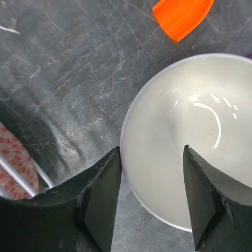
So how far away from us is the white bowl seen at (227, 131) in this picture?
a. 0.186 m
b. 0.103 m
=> a. 0.186 m
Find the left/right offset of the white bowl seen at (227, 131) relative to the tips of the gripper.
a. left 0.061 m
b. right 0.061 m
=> b. right 0.061 m
